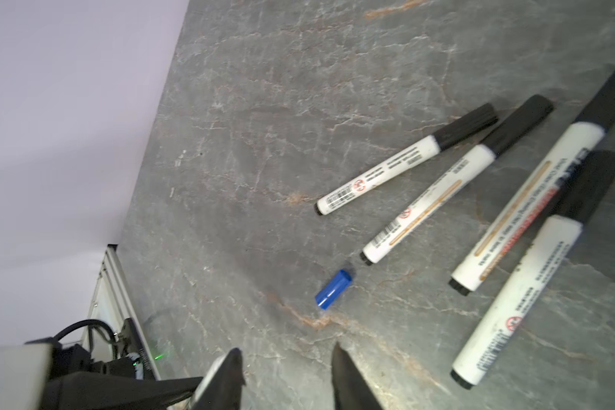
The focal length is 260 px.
Which word wrongly describes where the black pen cap near 536,108 is relative to the blue cap near 339,283, left or right? Format: JSON
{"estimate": "left"}
If the blue cap near 339,283 were shoved straight toward the black pen cap near 536,108, which way would it slide in the camera's view, left or right? Format: JSON
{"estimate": "right"}
If the photo is cropped starting at the upper edge, would the blue cap near 339,283 be removed before the black pen cap near 536,108? Format: JSON
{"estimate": "no"}
